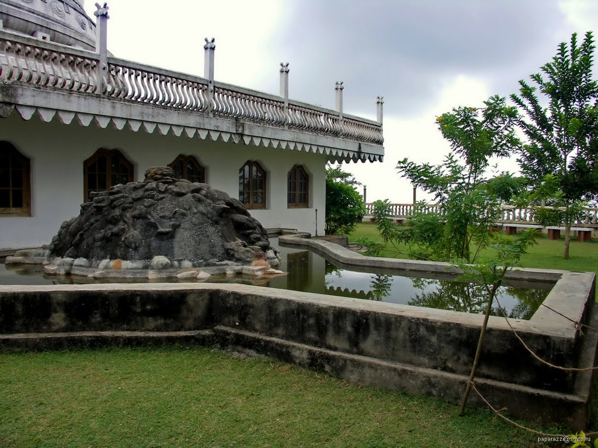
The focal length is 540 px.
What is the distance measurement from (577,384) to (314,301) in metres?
1.83

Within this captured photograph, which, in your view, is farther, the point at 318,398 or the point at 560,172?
the point at 560,172

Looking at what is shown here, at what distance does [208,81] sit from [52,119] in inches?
126

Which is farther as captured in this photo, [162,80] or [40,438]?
[162,80]

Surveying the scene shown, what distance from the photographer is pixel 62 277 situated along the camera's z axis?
19.9ft

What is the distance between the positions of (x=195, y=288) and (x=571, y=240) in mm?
16508

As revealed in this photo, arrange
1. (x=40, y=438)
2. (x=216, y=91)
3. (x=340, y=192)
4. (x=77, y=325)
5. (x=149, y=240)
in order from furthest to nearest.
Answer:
(x=340, y=192) → (x=216, y=91) → (x=149, y=240) → (x=77, y=325) → (x=40, y=438)

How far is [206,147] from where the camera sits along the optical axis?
503 inches

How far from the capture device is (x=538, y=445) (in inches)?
118

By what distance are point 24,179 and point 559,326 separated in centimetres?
912

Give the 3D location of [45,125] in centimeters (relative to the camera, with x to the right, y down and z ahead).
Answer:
(-456, -177, 966)

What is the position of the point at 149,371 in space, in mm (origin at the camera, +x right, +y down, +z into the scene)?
(-1125, 1116, 4051)

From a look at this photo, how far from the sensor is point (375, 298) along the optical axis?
213 inches

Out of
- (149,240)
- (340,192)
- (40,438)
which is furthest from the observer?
(340,192)

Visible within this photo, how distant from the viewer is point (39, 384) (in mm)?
3822

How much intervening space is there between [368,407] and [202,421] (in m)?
1.06

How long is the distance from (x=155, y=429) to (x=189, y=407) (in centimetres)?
32

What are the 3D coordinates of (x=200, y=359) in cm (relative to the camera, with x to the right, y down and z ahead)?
(-79, 109, 431)

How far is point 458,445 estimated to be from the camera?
3.02 metres

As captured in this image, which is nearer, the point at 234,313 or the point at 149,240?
the point at 234,313

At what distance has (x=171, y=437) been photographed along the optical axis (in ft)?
10.2

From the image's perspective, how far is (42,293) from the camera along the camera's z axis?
4.48 m

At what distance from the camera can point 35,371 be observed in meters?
4.05
